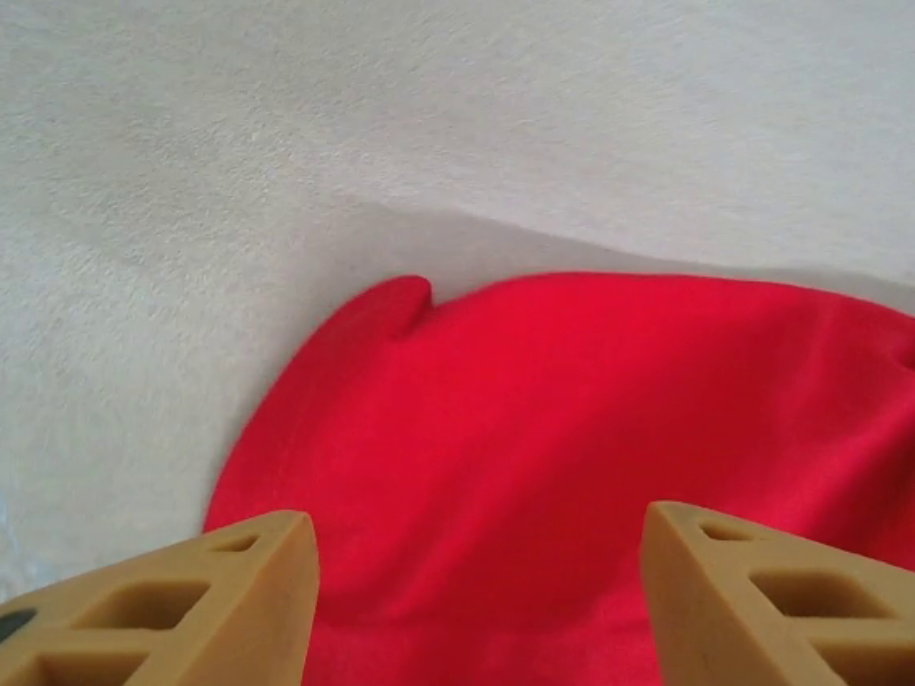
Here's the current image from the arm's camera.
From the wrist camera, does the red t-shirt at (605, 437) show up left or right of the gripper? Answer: Right.
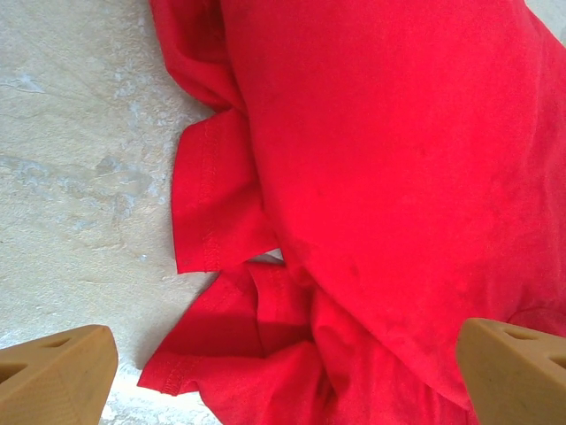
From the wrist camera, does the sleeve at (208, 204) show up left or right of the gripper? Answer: Left.
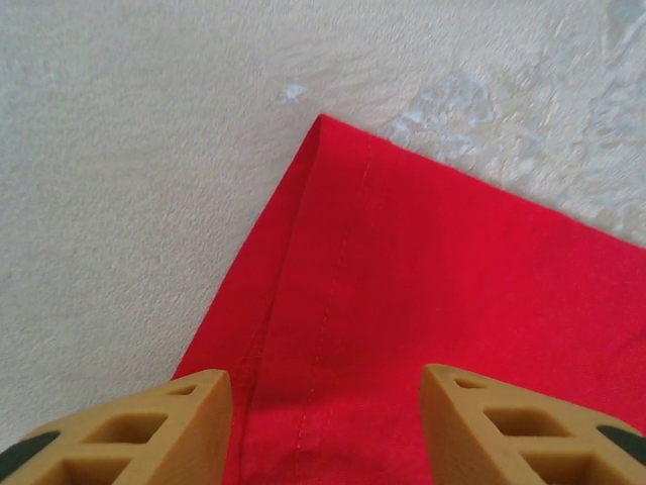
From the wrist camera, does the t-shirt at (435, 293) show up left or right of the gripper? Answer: Right.
